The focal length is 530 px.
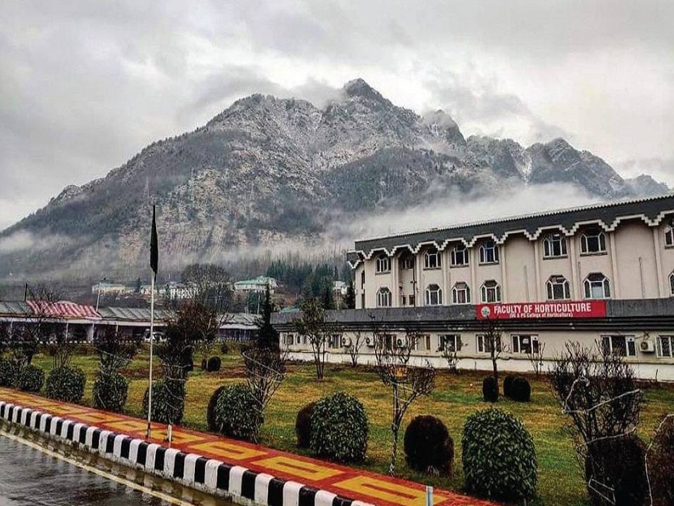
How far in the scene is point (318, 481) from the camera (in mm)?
8102

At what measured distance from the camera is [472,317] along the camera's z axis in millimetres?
32094

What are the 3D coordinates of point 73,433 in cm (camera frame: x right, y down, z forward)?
(-592, 405, 1195)

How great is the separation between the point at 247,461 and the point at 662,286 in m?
28.2

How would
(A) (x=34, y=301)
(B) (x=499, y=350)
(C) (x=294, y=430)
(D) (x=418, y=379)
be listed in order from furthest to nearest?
(A) (x=34, y=301) → (B) (x=499, y=350) → (C) (x=294, y=430) → (D) (x=418, y=379)

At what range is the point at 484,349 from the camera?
103ft

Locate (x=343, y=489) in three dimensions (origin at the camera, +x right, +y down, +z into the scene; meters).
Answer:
(0.10, 3.39, 7.63)

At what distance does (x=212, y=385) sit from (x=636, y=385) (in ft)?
65.7

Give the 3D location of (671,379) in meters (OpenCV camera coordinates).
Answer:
(15.77, 5.97, 25.09)

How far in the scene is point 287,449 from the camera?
10820 mm

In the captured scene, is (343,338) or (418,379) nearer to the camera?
(418,379)

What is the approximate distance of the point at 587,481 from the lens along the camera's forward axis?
292 inches

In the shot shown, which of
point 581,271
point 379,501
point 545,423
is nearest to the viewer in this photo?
point 379,501

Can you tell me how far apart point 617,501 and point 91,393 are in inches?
703

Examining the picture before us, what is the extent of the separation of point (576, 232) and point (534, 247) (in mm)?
2683

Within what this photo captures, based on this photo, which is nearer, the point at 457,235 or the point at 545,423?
the point at 545,423

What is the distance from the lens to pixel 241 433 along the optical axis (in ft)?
37.5

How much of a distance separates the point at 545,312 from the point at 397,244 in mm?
13928

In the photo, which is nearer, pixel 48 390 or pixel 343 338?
pixel 48 390

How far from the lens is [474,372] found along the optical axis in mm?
30516

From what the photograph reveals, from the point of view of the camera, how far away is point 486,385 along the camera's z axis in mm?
20969

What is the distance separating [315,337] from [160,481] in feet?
75.5

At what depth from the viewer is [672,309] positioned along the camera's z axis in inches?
1005
